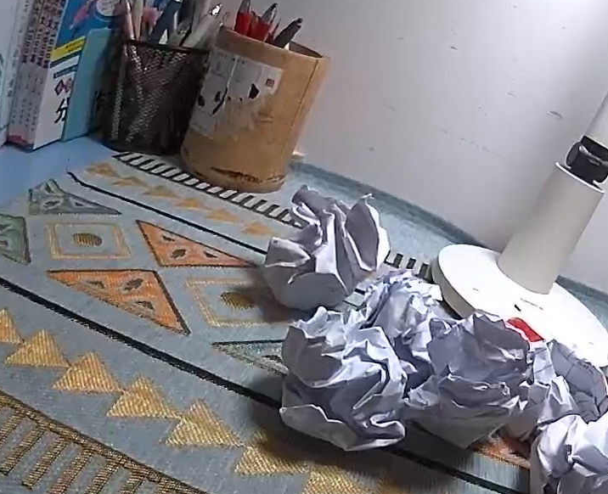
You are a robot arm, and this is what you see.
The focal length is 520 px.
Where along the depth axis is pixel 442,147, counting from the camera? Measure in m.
About 0.46 metres

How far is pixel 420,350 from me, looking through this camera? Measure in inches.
About 9 inches

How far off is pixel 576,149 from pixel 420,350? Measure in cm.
About 24 centimetres

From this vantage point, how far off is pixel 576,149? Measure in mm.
About 362 millimetres

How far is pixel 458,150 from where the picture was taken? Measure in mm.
About 454 millimetres

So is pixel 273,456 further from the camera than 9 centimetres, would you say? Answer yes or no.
Yes

